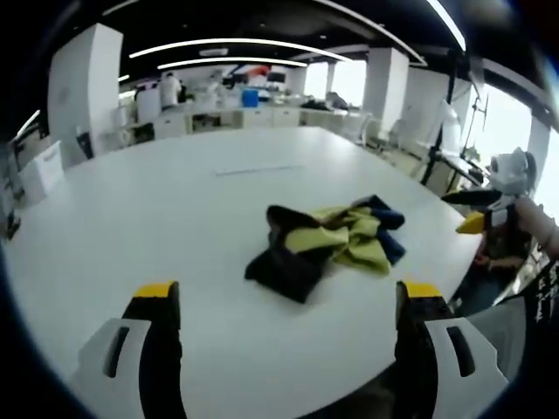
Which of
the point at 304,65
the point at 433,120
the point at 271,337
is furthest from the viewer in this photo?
the point at 304,65

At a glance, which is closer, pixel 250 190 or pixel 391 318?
pixel 391 318

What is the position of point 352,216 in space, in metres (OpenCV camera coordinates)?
(0.122, 0.020, 0.327)

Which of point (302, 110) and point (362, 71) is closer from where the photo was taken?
point (302, 110)

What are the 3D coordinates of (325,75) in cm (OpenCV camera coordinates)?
(129.0, -432.3, 494.7)

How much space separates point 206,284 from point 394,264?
320 mm

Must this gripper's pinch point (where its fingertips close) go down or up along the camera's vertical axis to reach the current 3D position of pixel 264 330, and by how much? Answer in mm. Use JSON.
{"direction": "down", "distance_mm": 104}

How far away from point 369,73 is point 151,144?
477.7cm

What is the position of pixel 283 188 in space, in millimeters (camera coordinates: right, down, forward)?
(-8, -46, 478)

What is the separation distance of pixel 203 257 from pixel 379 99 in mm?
4575

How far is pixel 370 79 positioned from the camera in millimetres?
3394

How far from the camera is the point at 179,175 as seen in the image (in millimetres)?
499

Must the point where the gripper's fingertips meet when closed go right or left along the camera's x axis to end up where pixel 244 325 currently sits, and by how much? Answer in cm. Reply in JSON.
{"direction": "left", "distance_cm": 5.0}

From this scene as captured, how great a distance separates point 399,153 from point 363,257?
4.51 metres

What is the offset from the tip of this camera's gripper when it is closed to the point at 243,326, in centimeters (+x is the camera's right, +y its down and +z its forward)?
(-5.1, 10.1, 6.7)

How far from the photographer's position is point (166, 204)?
37.6 centimetres

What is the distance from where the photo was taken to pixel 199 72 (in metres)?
4.55

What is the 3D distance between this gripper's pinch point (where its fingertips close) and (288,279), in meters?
0.11

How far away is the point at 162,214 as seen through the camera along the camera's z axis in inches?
13.69

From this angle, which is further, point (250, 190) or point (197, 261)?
point (250, 190)

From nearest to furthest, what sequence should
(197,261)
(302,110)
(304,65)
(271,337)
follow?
(271,337) < (197,261) < (302,110) < (304,65)

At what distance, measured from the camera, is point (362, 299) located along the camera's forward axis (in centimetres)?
23.2

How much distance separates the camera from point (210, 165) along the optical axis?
1.855ft

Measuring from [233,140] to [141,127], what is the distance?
326.0 cm

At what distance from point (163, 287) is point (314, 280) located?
181 mm

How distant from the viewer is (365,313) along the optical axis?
0.21 m

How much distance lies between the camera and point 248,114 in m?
2.10
